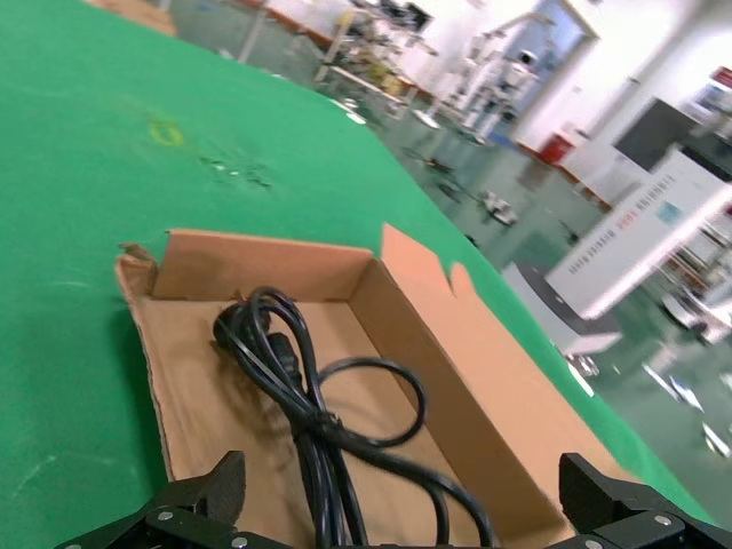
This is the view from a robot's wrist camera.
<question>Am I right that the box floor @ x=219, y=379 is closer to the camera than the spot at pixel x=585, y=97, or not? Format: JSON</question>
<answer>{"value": true}</answer>
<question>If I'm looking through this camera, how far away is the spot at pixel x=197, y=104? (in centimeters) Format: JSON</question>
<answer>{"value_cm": 54.1}</answer>
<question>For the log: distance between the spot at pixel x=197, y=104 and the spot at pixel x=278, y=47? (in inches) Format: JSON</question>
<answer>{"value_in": 167.5}</answer>
